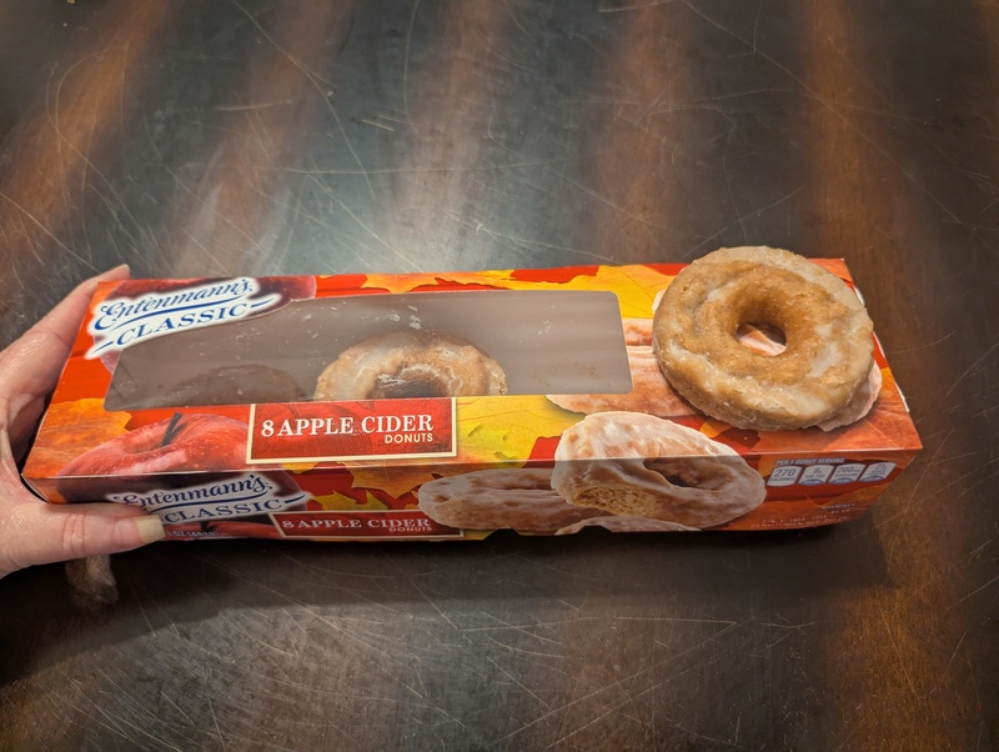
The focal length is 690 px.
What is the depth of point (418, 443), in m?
0.266
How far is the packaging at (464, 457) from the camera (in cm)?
30.1
